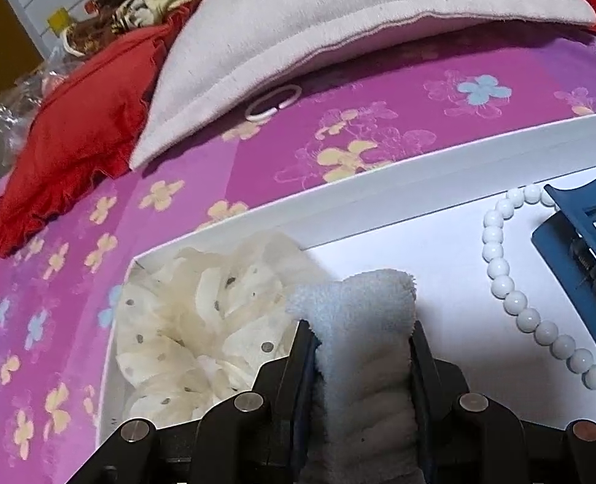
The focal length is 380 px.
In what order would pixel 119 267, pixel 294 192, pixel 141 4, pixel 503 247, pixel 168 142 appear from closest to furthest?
pixel 503 247
pixel 294 192
pixel 119 267
pixel 168 142
pixel 141 4

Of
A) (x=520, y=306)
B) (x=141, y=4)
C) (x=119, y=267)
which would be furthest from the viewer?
(x=141, y=4)

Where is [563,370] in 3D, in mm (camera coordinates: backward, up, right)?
(-111, -50, 98)

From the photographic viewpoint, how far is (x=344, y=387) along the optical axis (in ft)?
0.30

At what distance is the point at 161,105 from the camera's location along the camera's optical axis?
12.16 inches

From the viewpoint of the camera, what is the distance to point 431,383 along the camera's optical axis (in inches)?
3.26

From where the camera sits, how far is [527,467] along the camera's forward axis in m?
0.05

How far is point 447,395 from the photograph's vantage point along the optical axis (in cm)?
7.8

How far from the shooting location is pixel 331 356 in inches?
3.85

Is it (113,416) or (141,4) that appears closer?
(113,416)

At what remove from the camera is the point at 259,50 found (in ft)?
0.90

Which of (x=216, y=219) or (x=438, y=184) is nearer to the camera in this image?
(x=438, y=184)

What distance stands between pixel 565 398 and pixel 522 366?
2.2 centimetres

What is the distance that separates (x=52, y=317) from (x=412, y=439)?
0.31 meters

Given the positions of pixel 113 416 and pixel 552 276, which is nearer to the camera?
pixel 552 276

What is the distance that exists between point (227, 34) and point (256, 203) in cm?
15.7

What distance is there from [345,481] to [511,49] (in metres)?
0.32

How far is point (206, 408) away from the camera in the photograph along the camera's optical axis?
13.4 centimetres

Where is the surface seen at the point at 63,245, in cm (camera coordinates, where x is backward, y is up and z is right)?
(-33.3, -0.3, -24.2)

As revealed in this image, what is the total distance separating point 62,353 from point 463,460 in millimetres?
280

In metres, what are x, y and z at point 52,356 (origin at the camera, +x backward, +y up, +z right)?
(-0.243, -0.087, -0.197)

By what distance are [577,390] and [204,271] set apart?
166 mm

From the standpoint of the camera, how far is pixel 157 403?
0.466 feet
